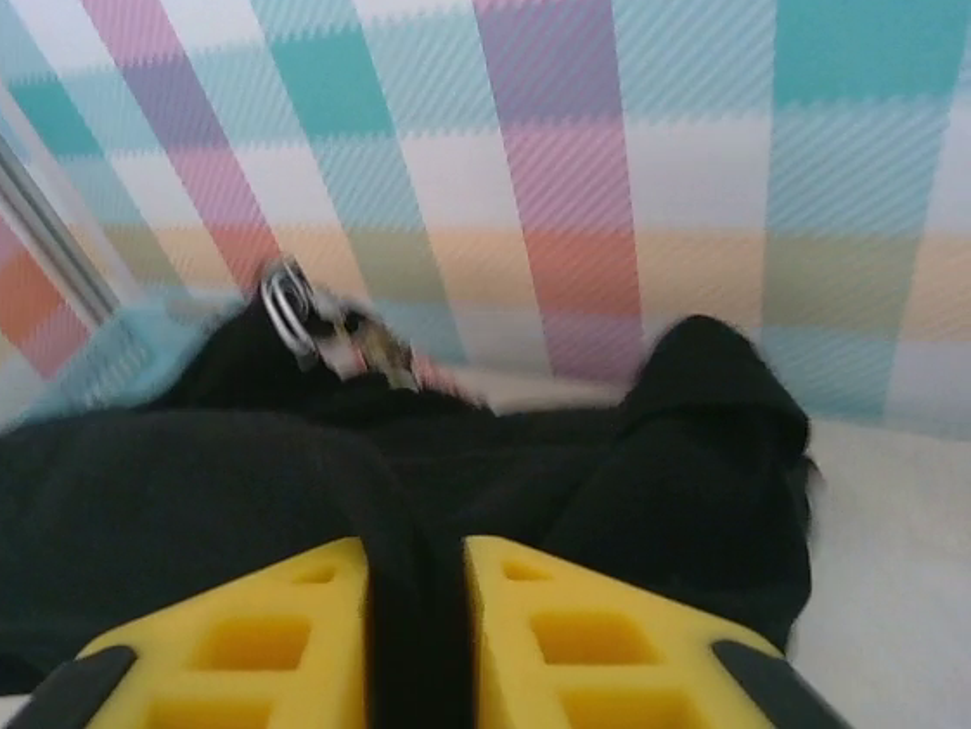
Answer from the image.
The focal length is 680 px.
Q: What depth would a depth sensor at the camera report for the fabric near x=549, y=132 in cm? Reply in plain English.
A: The fabric near x=549, y=132 sits about 48 centimeters away.
Q: What is the lateral distance, with direction, from the gripper tips to the fabric near x=549, y=132 in cm? Reply in plain English.
A: Estimate: 9 centimeters right.
